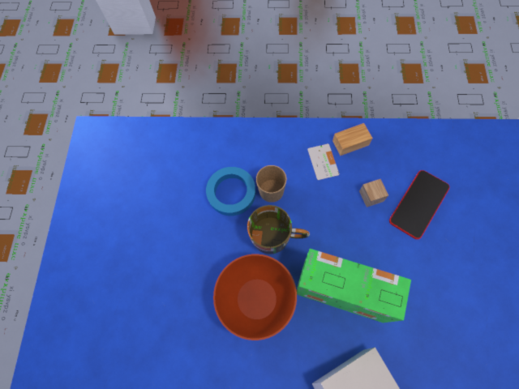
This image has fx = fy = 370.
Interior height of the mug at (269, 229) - 7.1 cm
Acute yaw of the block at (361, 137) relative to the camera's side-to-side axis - 21 degrees
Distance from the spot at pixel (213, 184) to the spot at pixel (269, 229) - 16.6 cm
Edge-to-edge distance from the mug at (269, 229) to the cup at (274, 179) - 2.9 cm
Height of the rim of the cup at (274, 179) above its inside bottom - 6.8 cm
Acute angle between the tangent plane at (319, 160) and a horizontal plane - 0 degrees
